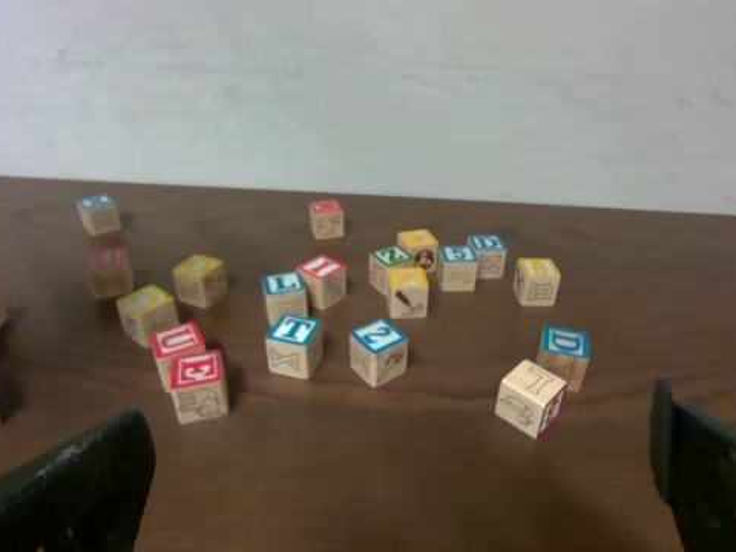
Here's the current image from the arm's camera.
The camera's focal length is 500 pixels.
As far as I can tell, point (560,28) is 50.8 cm from the camera.
The depth of point (442,244) minus the depth of point (105,377) comes out to 16.6 cm.
Point (100,486) lies at roughly 7.9 cm from the camera.
In this image, the depth of point (706,347) is roughly 37.5 cm.
